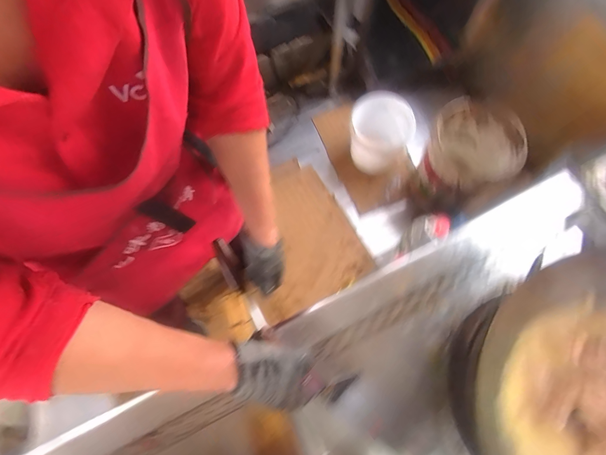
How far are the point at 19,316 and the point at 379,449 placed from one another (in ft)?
1.635

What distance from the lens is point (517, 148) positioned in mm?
1128

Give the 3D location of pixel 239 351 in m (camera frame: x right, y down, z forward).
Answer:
(-0.069, 0.136, 0.341)

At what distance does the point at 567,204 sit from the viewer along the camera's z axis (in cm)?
63.1

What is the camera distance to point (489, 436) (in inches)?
18.30

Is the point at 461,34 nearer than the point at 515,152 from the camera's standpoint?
No

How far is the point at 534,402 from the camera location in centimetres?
45.6

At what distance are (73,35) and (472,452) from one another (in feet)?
2.265

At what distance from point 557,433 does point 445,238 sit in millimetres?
580

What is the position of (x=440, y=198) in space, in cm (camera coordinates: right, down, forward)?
(54.6, -11.4, 123.3)

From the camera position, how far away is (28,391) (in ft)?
0.848

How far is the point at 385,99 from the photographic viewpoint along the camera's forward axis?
131.3 cm

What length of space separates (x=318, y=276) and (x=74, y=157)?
1103 mm

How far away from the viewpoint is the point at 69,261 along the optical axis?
0.398 metres

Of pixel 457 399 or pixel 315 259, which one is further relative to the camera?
pixel 315 259

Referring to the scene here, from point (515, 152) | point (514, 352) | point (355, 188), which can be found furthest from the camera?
point (355, 188)

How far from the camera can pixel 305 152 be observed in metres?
1.515

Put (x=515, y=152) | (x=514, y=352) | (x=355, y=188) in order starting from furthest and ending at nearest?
(x=355, y=188) > (x=515, y=152) > (x=514, y=352)

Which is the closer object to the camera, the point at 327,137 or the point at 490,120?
the point at 490,120

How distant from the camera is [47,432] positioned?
0.805 metres

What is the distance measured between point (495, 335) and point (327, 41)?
146.3cm

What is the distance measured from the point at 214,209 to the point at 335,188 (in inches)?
34.13

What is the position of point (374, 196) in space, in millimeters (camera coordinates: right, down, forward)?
(312, -133, 1346)
